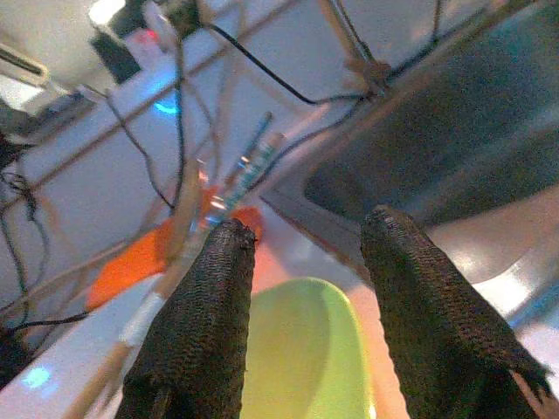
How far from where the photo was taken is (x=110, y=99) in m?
0.469

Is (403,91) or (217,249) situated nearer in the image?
(217,249)

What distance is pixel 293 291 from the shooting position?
0.194 m

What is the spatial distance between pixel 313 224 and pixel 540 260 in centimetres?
19.5

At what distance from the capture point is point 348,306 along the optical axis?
6.27 inches

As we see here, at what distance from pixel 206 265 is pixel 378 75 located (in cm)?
48.7

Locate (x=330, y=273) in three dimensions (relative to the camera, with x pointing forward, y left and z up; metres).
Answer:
(0.232, -0.034, -0.040)

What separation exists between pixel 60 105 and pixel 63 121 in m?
0.028

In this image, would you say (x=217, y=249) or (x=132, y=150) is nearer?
(x=217, y=249)

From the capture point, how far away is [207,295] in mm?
67

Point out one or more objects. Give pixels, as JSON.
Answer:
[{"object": "green plate", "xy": [301, 349]}]

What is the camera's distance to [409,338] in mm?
71

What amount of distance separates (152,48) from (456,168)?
0.467 meters

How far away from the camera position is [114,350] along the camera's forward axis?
0.148 m

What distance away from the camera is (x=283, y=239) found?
1.070ft

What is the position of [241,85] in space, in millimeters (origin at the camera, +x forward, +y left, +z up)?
(512, 54, 187)

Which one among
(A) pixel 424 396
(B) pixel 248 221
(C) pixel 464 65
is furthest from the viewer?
(C) pixel 464 65

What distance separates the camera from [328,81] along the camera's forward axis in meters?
0.541
